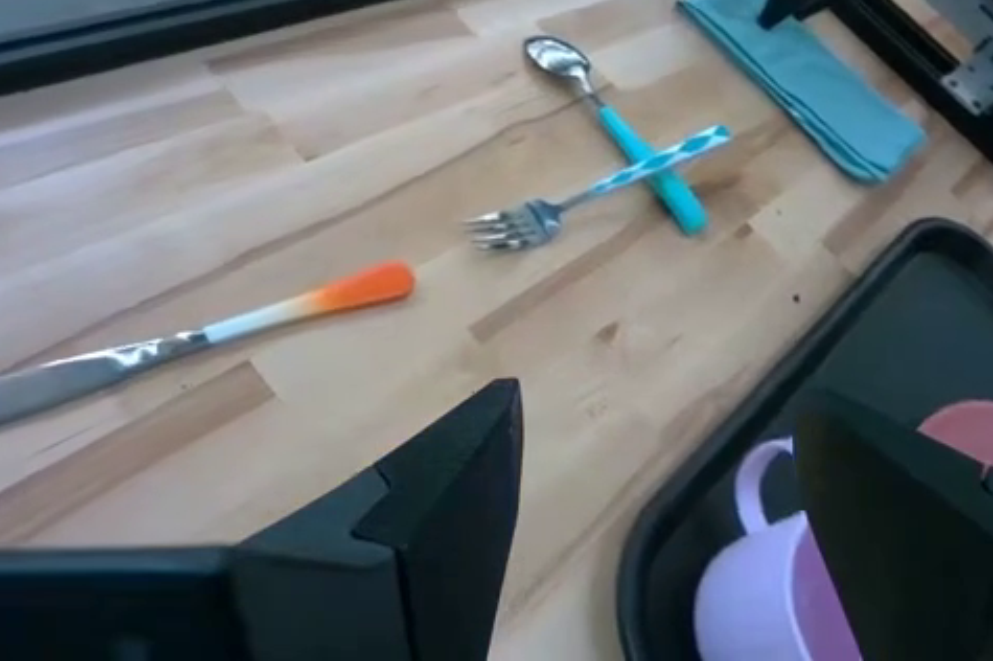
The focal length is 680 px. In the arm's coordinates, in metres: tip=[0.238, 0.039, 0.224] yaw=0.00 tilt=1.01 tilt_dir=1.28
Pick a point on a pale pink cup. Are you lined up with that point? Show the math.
Pale pink cup: at (770, 618)
Spot straight below the gripper: (397, 619)
Gap right in the picture ~ 0.126 m
Gap up in the picture ~ -0.003 m
Picture right, in the arm's axes = (cos(yaw), sin(yaw)) = (cos(0.00), sin(0.00)) = (1.000, 0.000)
Picture up, in the arm's axes = (-sin(yaw), cos(yaw)) = (0.000, 1.000)
Move = gap right * picture right + gap up * picture up = 0.126 * (1.000, 0.000) + (-0.003) * (0.000, 1.000) = (0.126, -0.003) m
Goal = tip + move = (0.238, 0.039) + (0.126, -0.003) = (0.364, 0.036) m
Distance to move = sqrt(0.126**2 + (-0.003)**2) = 0.126 m
Lined up (within 0.02 m)? 0.126 >= 0.02, so no
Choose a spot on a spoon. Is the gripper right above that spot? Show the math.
Spoon: at (552, 53)
Spot straight below the gripper: (397, 619)
Gap right in the picture ~ 0.046 m
Gap up in the picture ~ 0.375 m
Picture right, in the arm's axes = (cos(yaw), sin(yaw)) = (cos(0.00), sin(0.00)) = (1.000, 0.000)
Picture up, in the arm's axes = (-sin(yaw), cos(yaw)) = (0.000, 1.000)
Move = gap right * picture right + gap up * picture up = 0.046 * (1.000, 0.000) + 0.375 * (0.000, 1.000) = (0.046, 0.375) m
Goal = tip + move = (0.238, 0.039) + (0.046, 0.375) = (0.284, 0.414) m
Distance to move = sqrt(0.046**2 + 0.375**2) = 0.378 m
Lined up (within 0.02 m)? 0.378 >= 0.02, so no
